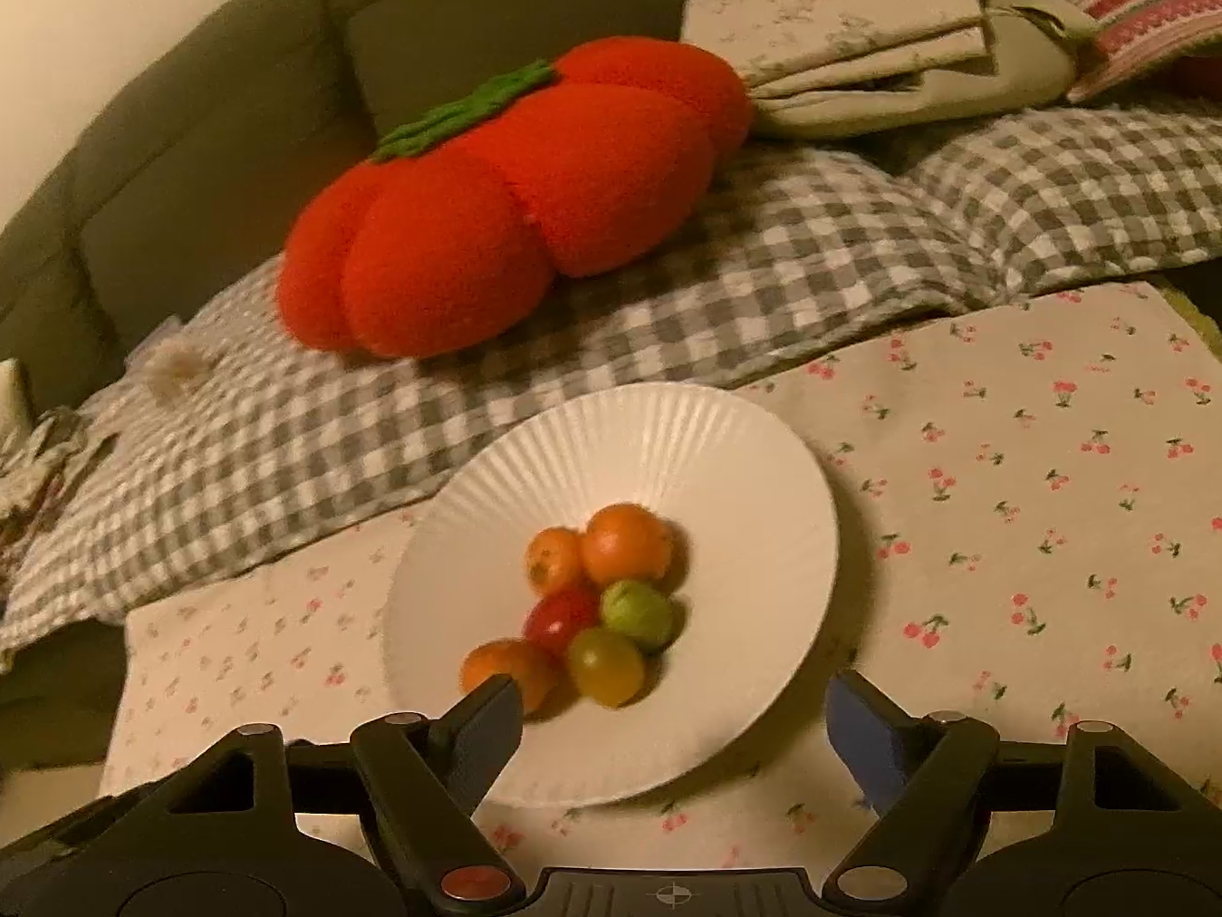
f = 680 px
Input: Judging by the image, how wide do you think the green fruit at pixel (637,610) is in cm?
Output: 2.4
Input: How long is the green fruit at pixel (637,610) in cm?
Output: 3.4
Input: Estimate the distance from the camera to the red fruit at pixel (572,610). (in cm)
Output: 28.5
